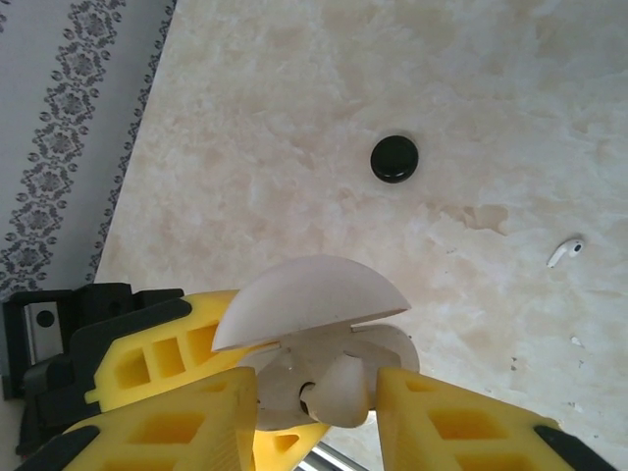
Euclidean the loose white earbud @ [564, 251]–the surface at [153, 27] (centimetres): 67.7
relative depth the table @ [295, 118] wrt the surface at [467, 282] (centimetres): 10.3
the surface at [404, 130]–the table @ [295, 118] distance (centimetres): 13.7
